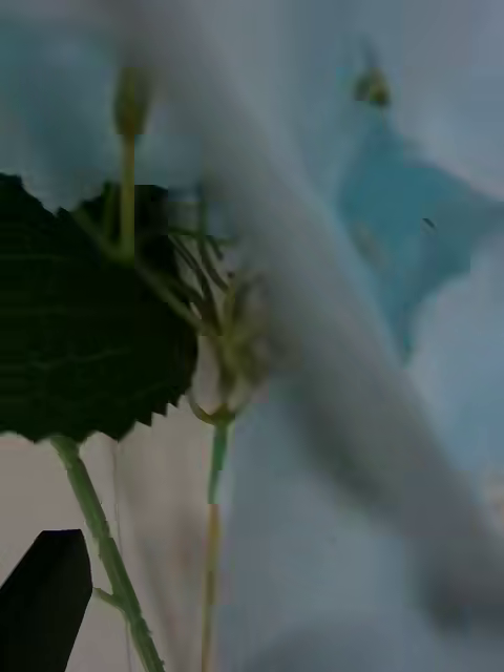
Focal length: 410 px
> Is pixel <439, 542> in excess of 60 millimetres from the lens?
Yes
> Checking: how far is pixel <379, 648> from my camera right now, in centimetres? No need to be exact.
14 centimetres
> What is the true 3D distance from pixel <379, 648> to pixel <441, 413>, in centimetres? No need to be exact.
9 centimetres
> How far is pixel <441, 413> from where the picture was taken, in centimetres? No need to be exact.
13 centimetres
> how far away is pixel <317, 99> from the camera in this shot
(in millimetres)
104 millimetres
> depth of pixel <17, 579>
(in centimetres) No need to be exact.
8 centimetres
